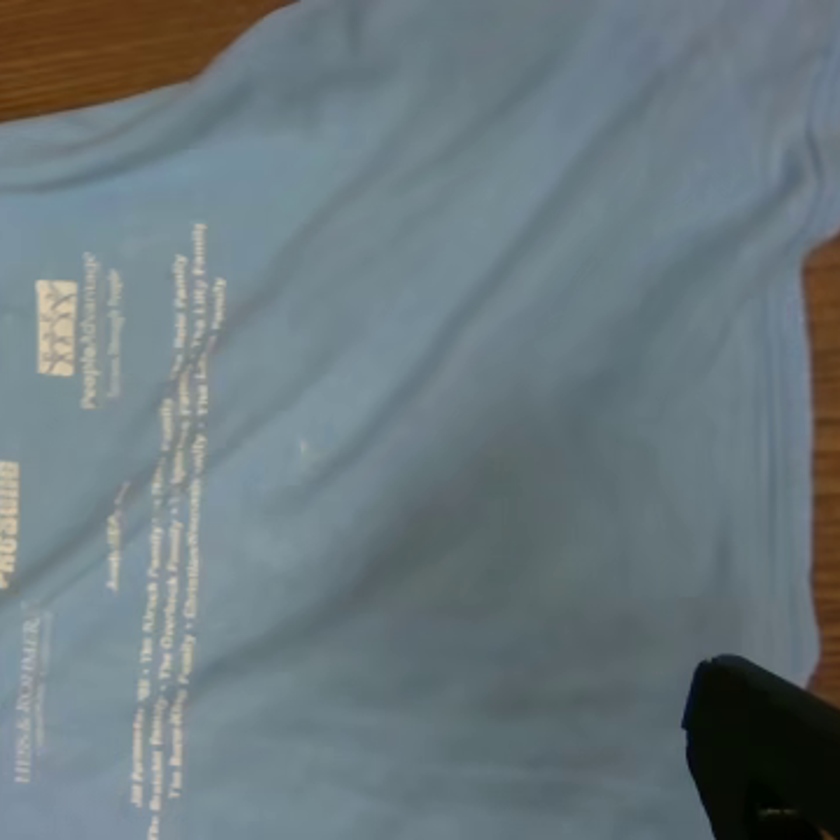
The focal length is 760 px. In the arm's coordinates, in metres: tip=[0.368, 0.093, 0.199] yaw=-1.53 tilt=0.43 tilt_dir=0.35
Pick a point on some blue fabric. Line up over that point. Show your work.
Blue fabric: at (241, 395)
Going straight down, the gripper lands at: (407, 493)
Error right in the image ≈ -0.067 m
Error up in the image ≈ 0.039 m
Image right, in the arm's axes = (cos(yaw), sin(yaw)) = (cos(-1.53), sin(-1.53)) = (0.041, -0.999)
Image up, in the arm's axes = (-sin(yaw), cos(yaw)) = (0.999, 0.041)
Move = error right × image right + error up × image up = -0.067 × (0.041, -0.999) + 0.039 × (0.999, 0.041) = (0.036, 0.069) m
New position = tip + move = (0.368, 0.093) + (0.036, 0.069) = (0.404, 0.162) m
Distance to move = √(0.036² + 0.069²) = 0.078 m
Lined up before moving (within 0.02 m)? 0.078 ≥ 0.02, so no
